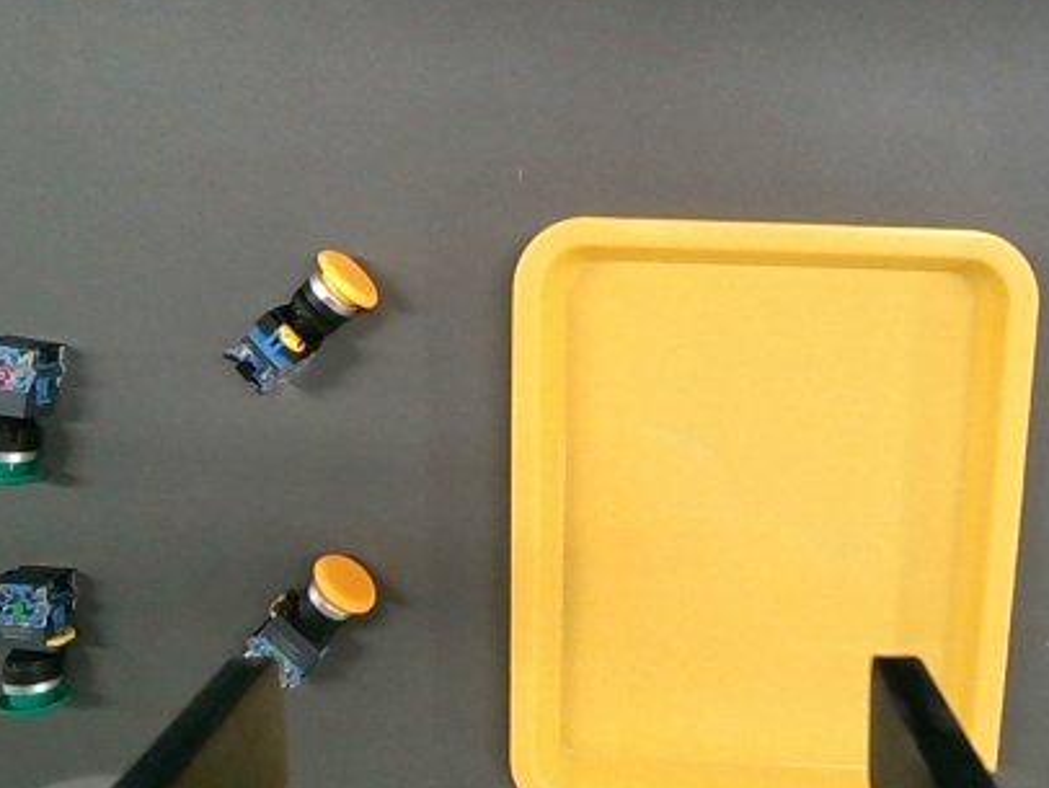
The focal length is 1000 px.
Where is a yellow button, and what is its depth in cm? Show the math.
Pixel: (342, 580)
Endpoints: (319, 558), (369, 608)
Size in pixels = √((369 − 319)² + (608 − 558)²) = 71 px
Actual size ≈ 3.9 cm
Distance from the camera = focal length × actual size / size in pixels = 1000 × 3.9 / 71 = 54.9 cm
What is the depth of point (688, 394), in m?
0.544
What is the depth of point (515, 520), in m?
0.531
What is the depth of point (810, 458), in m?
0.547
